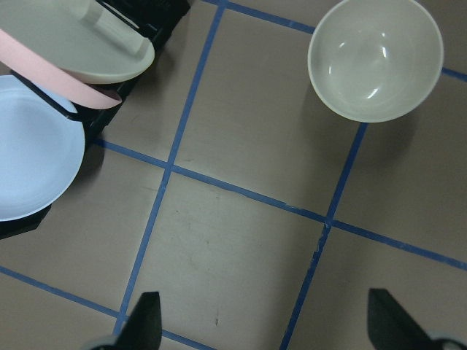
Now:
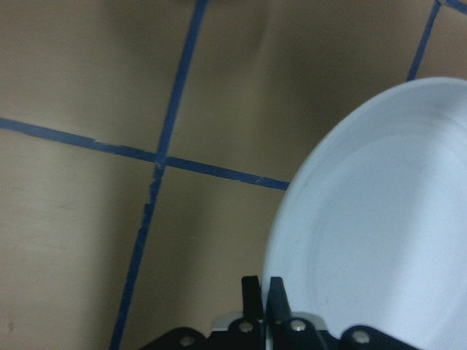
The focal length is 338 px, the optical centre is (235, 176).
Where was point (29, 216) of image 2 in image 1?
[239, 250]
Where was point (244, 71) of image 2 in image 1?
[396, 162]
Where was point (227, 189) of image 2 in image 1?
[376, 249]
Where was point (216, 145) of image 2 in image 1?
[370, 214]
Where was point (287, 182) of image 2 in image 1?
[428, 249]
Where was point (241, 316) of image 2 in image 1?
on the gripper
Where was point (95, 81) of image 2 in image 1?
[291, 167]
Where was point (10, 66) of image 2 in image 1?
[243, 157]
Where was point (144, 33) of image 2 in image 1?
[326, 137]
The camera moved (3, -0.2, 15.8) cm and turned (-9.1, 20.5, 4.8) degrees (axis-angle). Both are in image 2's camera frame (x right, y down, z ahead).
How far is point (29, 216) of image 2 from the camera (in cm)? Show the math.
Match in image 1: (239, 250)
Lens distortion: small
Corrected for the turn = (239, 250) rotated by (9.1, -20.5, -4.8) degrees = (119, 202)
Disparity in x = 119 - 29 = 90 px
Pixels from centre = 119 - 235 = -116 px
Depth = (focal length * move right - pixels from centre * move ahead) / disparity = (338 * 3 - (-116) * 15.8) / 90 = (1014 - (-1832.8)) / 90 = 2846.8 / 90 = 31.6 cm
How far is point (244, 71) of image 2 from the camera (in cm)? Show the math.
Match in image 1: (396, 162)
Lens distortion: small
Corrected for the turn = (396, 162) rotated by (9.1, -20.5, -4.8) degrees = (262, 103)
Disparity in y = 103 - 71 = 32 px
Pixels from centre = 103 - 176 = -73 px
Depth = (focal length * move down - pixels from centre * move ahead) / disparity = (338 * (-0.2) - (-73) * 15.8) / 32 = (-67.6 - (-1153.4)) / 32 = 1085.8 / 32 = 33.9 cm
